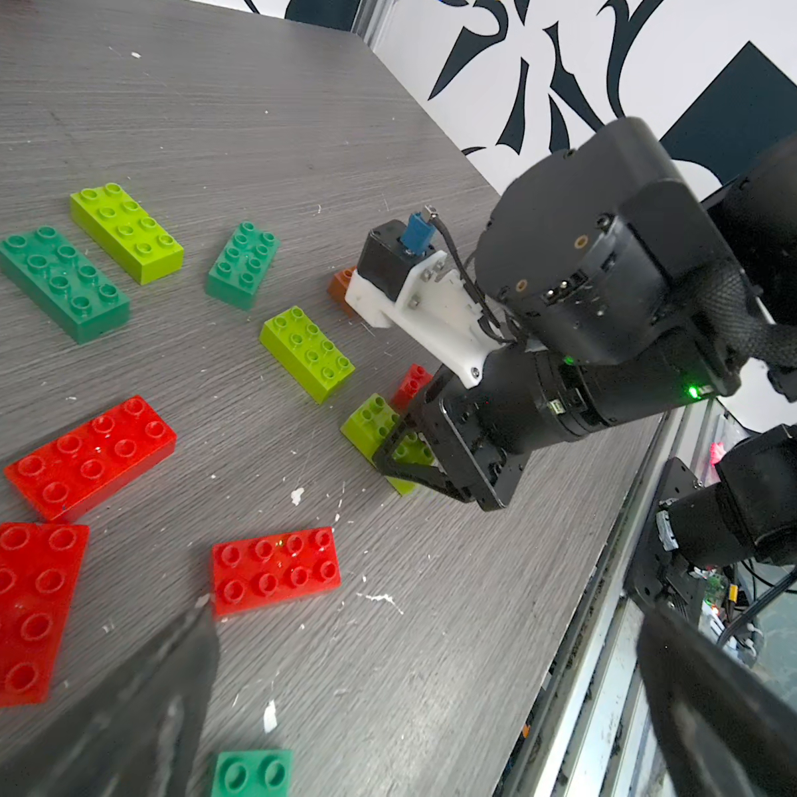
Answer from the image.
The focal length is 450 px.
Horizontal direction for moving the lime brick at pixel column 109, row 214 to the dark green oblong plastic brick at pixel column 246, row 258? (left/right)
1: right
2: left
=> 1: right
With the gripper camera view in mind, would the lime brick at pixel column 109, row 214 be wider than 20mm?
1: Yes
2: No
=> 1: Yes
